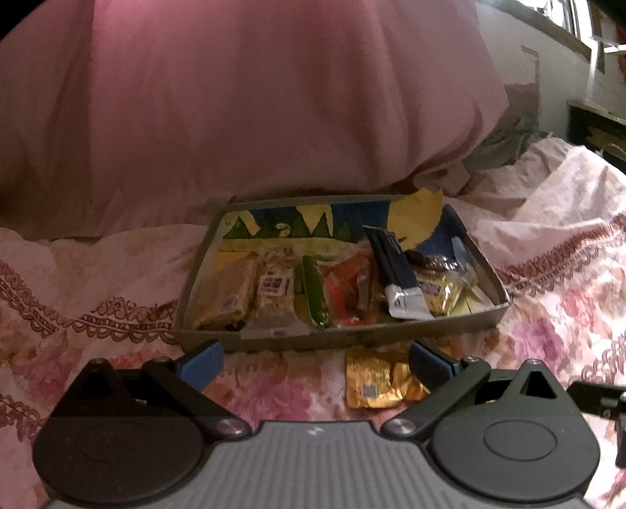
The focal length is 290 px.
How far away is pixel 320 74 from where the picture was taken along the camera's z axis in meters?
0.44

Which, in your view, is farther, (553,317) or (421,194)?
(421,194)

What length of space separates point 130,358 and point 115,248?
0.694ft

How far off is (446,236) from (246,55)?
0.49 meters

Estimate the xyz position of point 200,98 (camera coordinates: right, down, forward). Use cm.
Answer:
(-22.6, -33.6, 45.7)

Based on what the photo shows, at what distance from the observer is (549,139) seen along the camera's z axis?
505 millimetres

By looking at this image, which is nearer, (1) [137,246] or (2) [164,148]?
(1) [137,246]

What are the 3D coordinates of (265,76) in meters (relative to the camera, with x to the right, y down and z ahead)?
(-0.099, -0.373, 0.456)

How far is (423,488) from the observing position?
0.04 metres

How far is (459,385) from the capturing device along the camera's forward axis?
0.08 meters

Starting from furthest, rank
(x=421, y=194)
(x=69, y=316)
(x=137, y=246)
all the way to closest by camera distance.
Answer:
(x=421, y=194)
(x=137, y=246)
(x=69, y=316)

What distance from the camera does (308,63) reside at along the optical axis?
1.427 feet

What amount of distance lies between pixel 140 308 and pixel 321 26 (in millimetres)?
529

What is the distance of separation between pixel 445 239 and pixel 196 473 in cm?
41.0

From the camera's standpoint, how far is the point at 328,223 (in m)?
0.45

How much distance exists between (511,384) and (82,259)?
1.772 ft

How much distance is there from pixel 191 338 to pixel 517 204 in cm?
56.5

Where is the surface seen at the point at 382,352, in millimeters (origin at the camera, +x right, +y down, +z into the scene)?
(64, 79, 273)

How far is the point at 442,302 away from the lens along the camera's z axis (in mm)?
279

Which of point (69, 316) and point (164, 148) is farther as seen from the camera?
point (164, 148)

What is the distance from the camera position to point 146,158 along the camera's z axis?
491 millimetres

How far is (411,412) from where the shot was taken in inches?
2.59

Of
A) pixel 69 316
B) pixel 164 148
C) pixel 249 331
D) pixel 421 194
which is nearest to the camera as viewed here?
pixel 249 331
